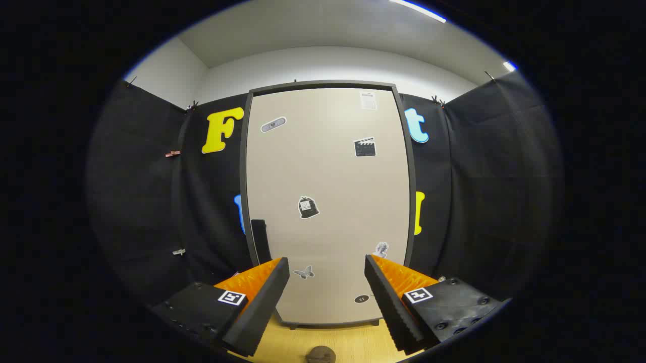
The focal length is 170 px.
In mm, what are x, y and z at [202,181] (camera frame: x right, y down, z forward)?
(-740, -46, 782)

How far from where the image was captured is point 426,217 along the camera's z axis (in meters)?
0.901

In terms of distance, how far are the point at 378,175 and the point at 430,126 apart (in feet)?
3.091

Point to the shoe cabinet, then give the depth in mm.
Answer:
(328, 202), 335 mm

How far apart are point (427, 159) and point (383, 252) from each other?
0.852 metres

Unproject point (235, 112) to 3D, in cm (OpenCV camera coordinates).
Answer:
(-56.0, -53.6, 81.1)

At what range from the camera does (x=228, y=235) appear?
0.792m

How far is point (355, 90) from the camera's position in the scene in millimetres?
333

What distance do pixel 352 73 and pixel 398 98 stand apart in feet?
2.902

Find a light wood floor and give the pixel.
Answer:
(348, 343)

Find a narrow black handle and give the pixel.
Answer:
[259,240]

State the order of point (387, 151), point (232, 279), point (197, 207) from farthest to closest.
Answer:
point (197, 207)
point (387, 151)
point (232, 279)

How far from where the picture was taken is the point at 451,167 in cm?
83.7

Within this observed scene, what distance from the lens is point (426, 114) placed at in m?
0.894

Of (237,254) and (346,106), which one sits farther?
(237,254)

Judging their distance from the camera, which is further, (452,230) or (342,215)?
(452,230)

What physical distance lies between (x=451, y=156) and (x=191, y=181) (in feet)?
5.387

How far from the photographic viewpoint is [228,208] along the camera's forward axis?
0.803 m

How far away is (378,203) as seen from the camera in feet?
1.093

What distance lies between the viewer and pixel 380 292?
90mm
